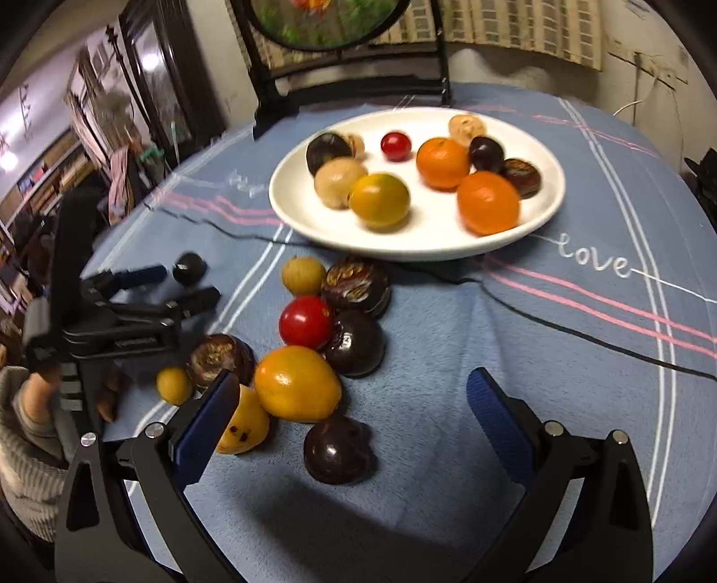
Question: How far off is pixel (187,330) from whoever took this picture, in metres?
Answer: Estimated at 0.185 m.

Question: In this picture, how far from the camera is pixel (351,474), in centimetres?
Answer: The camera is 9.8 cm from pixel (351,474).

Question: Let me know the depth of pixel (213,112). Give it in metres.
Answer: Somewhere near 1.197 m.

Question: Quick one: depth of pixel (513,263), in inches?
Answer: Around 6.3 in.

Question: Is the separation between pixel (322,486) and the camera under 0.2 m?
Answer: Yes.

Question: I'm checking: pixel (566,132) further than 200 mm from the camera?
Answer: Yes.

